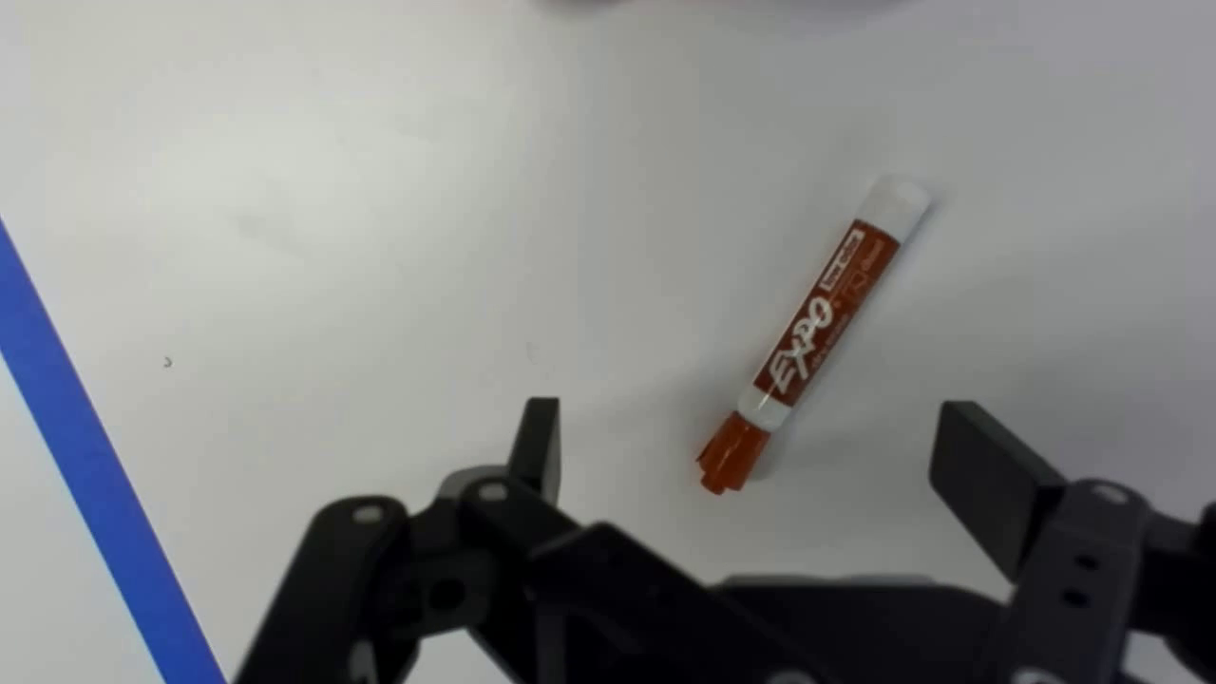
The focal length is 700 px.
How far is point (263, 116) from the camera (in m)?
0.244
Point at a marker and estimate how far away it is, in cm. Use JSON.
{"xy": [823, 322], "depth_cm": 23.5}
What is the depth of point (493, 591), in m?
0.116
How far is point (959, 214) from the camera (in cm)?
24.0
